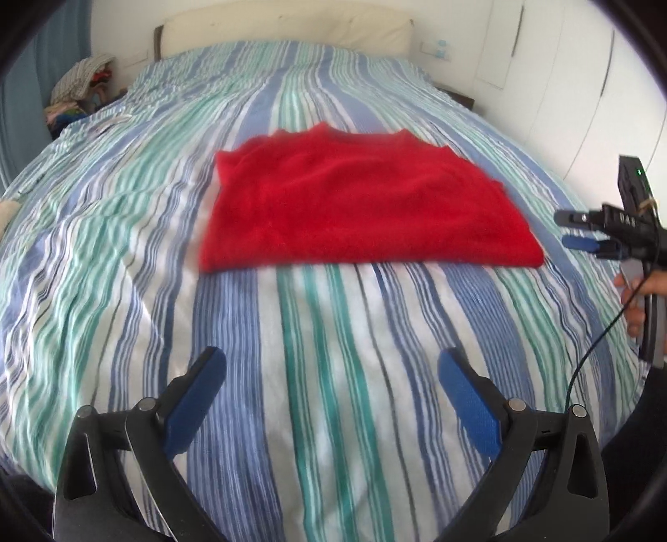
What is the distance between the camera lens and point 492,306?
0.611ft

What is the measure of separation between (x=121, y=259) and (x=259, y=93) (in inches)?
25.15

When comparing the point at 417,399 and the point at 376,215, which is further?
the point at 376,215

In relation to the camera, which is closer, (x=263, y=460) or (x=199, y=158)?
(x=263, y=460)

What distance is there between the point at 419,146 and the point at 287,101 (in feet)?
1.088

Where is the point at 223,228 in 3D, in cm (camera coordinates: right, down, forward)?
(-8.8, -4.0, 19.9)

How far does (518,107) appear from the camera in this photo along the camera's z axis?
3.323ft

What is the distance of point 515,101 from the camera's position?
1027 mm

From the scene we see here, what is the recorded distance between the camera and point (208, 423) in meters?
0.117

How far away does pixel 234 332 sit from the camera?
0.156 meters

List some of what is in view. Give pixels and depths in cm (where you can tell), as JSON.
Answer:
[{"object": "cream headboard", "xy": [283, 25]}, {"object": "red knit sweater", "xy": [358, 208], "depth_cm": 21.8}, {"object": "striped bed", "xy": [313, 355], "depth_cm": 15.3}]

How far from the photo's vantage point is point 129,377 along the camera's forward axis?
122 millimetres

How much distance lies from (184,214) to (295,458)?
0.758ft

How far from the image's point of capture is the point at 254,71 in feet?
2.846

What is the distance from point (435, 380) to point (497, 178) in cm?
38.4

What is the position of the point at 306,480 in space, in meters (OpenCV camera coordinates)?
(-0.012, 0.108, 0.105)

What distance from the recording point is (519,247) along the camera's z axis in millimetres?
232

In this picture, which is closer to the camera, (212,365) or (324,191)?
(212,365)
